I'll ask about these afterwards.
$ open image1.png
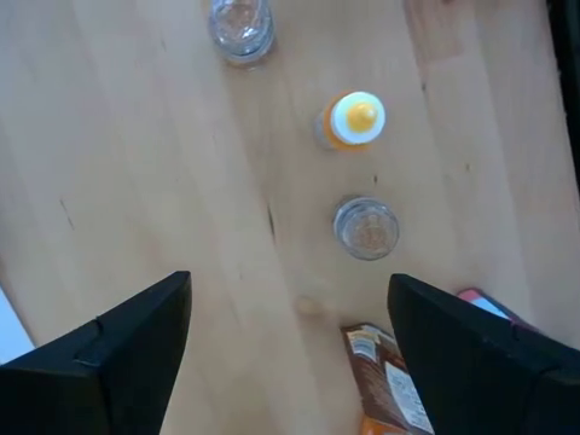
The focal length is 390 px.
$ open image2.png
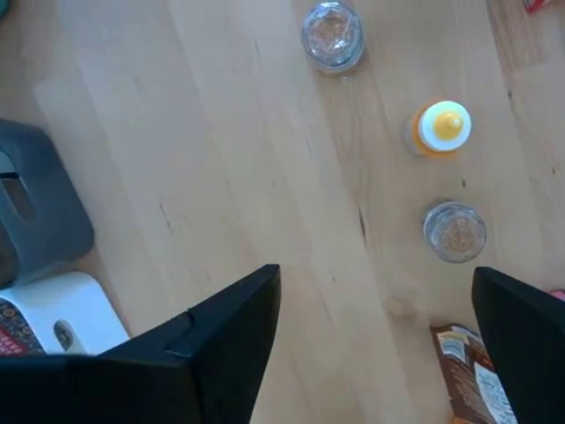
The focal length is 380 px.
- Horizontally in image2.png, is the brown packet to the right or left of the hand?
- right
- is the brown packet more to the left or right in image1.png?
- right
